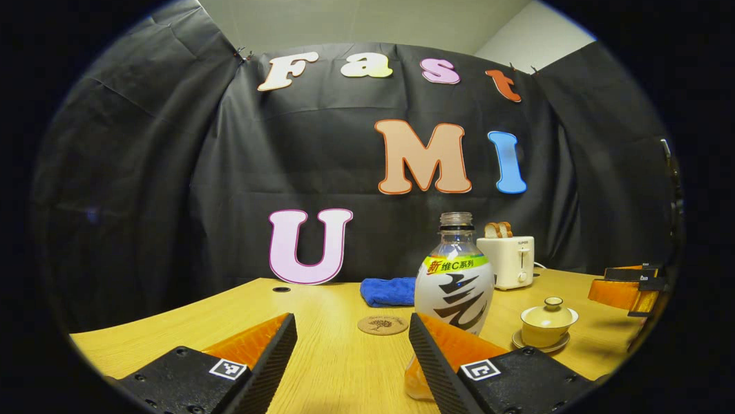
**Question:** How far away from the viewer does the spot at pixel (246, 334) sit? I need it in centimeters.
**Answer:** It's 8.9 centimeters away.

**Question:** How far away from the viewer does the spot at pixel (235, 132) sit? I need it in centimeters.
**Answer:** It's 76.4 centimeters away.

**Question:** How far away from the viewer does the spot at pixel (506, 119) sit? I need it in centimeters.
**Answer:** It's 78.4 centimeters away.

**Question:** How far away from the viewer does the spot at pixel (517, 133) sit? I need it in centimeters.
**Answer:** It's 77.5 centimeters away.

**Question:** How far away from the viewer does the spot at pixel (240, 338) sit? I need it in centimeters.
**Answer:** It's 8.3 centimeters away.

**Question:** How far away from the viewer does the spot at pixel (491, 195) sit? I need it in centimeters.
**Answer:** It's 75.0 centimeters away.

